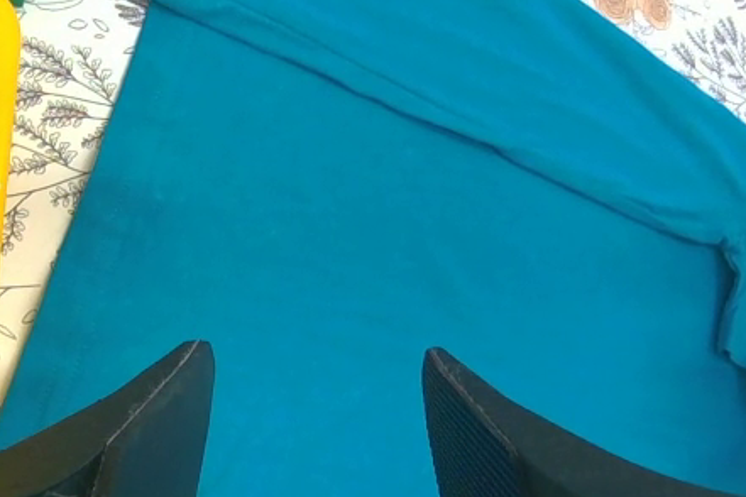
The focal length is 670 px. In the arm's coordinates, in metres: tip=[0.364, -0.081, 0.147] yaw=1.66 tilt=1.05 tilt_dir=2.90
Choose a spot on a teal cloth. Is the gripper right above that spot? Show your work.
Teal cloth: at (383, 147)
Where the gripper would land: (156, 350)
Error right in the image ≈ 0.104 m
Error up in the image ≈ 0.095 m
Image right, in the arm's axes = (cos(yaw), sin(yaw)) = (cos(1.66), sin(1.66)) = (-0.089, 0.996)
Image up, in the arm's axes = (-sin(yaw), cos(yaw)) = (-0.996, -0.089)
Move = error right × image right + error up × image up = 0.104 × (-0.089, 0.996) + 0.095 × (-0.996, -0.089) = (-0.104, 0.095) m
Target = tip + move = (0.364, -0.081) + (-0.104, 0.095) = (0.260, 0.014) m
Distance to move = √((-0.104)² + 0.095²) = 0.141 m
Lined up (within 0.02 m)? 0.141 ≥ 0.02, so no
